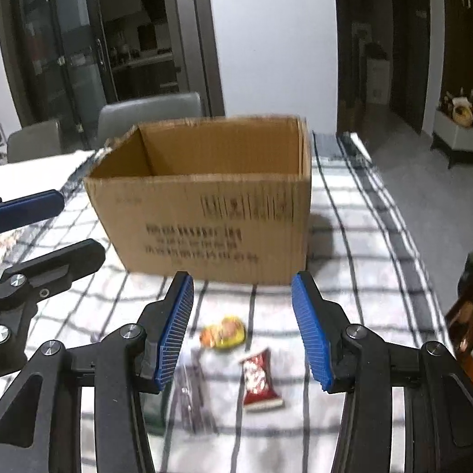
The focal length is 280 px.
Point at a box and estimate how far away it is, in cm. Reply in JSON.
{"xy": [211, 208], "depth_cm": 25.1}
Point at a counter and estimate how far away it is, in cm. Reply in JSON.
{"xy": [370, 235], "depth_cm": 36.3}
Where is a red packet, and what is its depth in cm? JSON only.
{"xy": [259, 378], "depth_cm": 21.1}
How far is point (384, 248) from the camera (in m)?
0.34
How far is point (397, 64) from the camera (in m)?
2.61
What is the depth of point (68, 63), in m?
1.40
